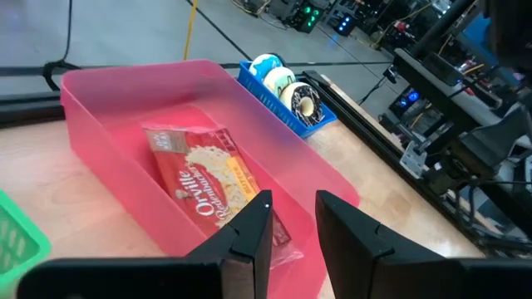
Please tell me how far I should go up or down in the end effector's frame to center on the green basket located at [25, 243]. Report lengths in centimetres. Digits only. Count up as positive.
-4.1
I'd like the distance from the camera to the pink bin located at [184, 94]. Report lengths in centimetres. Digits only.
34.9
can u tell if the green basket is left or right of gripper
left
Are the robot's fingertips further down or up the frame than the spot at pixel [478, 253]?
Up.
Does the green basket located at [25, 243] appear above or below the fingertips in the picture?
Below.
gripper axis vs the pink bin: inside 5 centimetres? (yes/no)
No.
